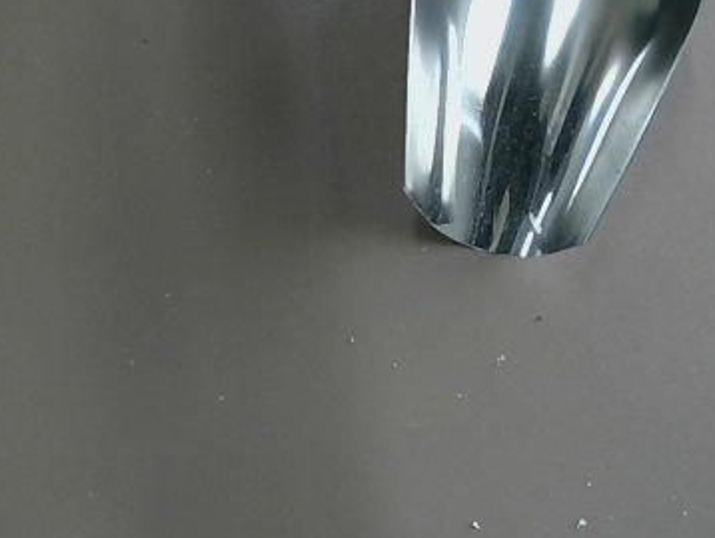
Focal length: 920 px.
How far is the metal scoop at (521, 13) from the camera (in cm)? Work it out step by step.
Actual span ≈ 9.4 cm
Edge pixels: (411, 1), (687, 31)
Apparent span = √((687 − 411)² + (31 − 1)²) = 278 px
Distance from the camera = focal length × actual span / apparent span = 920 × 9.4 / 278 = 31.1 cm
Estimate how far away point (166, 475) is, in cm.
34.9
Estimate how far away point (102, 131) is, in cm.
35.1
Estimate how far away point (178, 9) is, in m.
0.35
